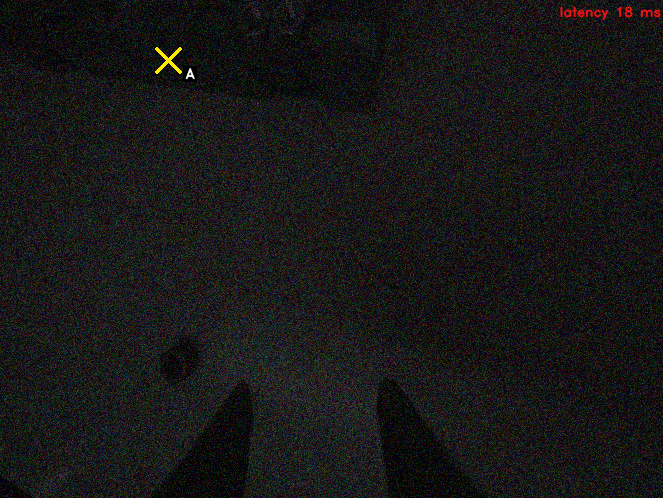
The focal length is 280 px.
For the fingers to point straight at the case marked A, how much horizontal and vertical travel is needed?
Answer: Just 0.084 m left and 0.100 m up.
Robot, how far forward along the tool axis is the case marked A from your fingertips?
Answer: 0.131 m forward.
